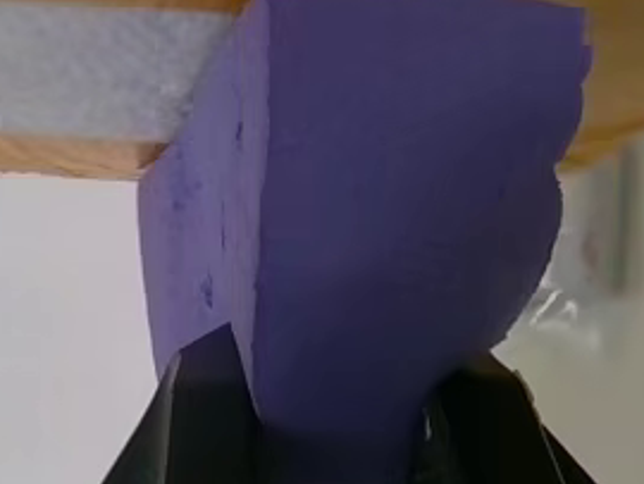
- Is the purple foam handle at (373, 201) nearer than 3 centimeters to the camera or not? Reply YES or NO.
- NO
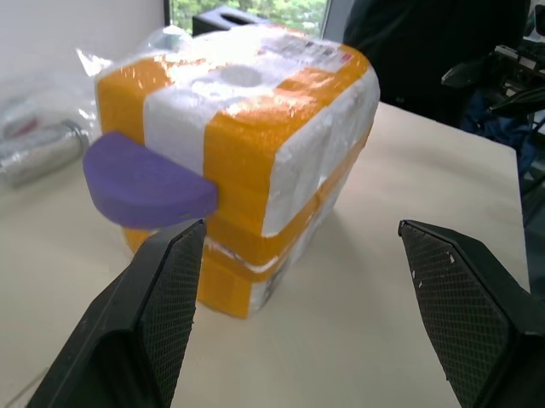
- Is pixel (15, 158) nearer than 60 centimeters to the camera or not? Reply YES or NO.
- YES
